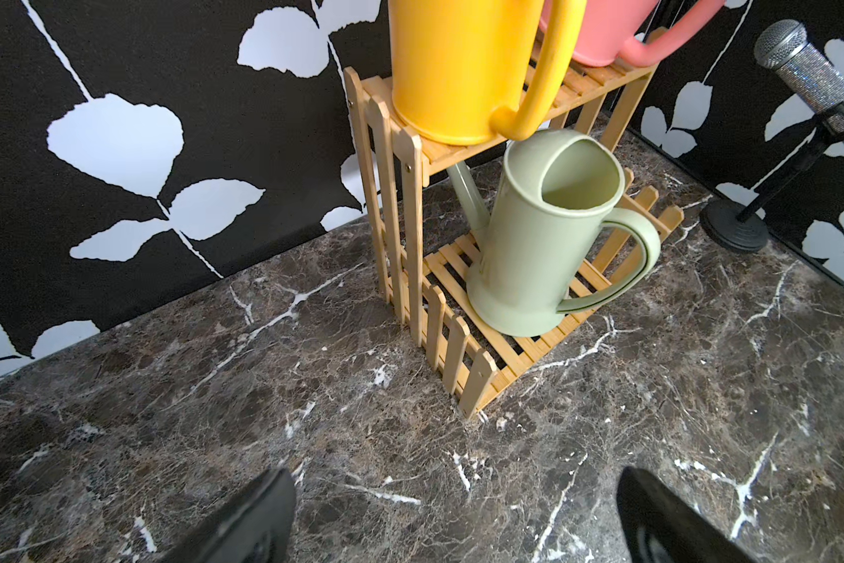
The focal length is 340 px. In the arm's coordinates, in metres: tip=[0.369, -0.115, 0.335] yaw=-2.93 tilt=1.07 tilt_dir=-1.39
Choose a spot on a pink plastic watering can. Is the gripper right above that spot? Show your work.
Pink plastic watering can: at (598, 46)
Spot straight below the gripper: (437, 523)
Gap right in the picture ≈ 0.119 m
Gap up in the picture ≈ 0.297 m
Picture right, in the arm's axes = (cos(yaw), sin(yaw)) = (cos(-2.93), sin(-2.93)) = (-0.978, -0.210)
Picture up, in the arm's axes = (-sin(yaw), cos(yaw)) = (0.210, -0.978)
Move = gap right * picture right + gap up * picture up = 0.119 * (-0.978, -0.210) + 0.297 * (0.210, -0.978) = (-0.054, -0.315) m
Goal = tip + move = (0.369, -0.115) + (-0.054, -0.315) = (0.315, -0.430) m
Length of the move = sqrt((-0.054)^2 + (-0.315)^2) = 0.320 m
Lined up (within 0.02 m)? 0.320 >= 0.02, so no
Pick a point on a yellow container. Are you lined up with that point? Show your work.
Yellow container: at (460, 42)
Spot straight below the gripper: (437, 523)
Gap right in the picture ≈ 0.003 m
Gap up in the picture ≈ 0.199 m
Picture right, in the arm's axes = (cos(yaw), sin(yaw)) = (cos(-2.93), sin(-2.93)) = (-0.978, -0.210)
Picture up, in the arm's axes = (-sin(yaw), cos(yaw)) = (0.210, -0.978)
Move = gap right * picture right + gap up * picture up = 0.003 * (-0.978, -0.210) + 0.199 * (0.210, -0.978) = (0.039, -0.195) m
Goal = tip + move = (0.369, -0.115) + (0.039, -0.195) = (0.408, -0.310) m
Length of the move = sqrt(0.039^2 + (-0.195)^2) = 0.199 m
Lined up (within 0.02 m)? 0.199 >= 0.02, so no
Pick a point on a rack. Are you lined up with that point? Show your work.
Rack: at (417, 281)
Spot straight below the gripper: (437, 523)
Gap right in the picture ≈ -0.027 m
Gap up in the picture ≈ 0.185 m
Picture right, in the arm's axes = (cos(yaw), sin(yaw)) = (cos(-2.93), sin(-2.93)) = (-0.978, -0.210)
Picture up, in the arm's axes = (-sin(yaw), cos(yaw)) = (0.210, -0.978)
Move = gap right * picture right + gap up * picture up = -0.027 * (-0.978, -0.210) + 0.185 * (0.210, -0.978) = (0.065, -0.175) m
Goal = tip + move = (0.369, -0.115) + (0.065, -0.175) = (0.434, -0.290) m
Length of the move = sqrt(0.065^2 + (-0.175)^2) = 0.187 m
Lined up (within 0.02 m)? 0.187 >= 0.02, so no
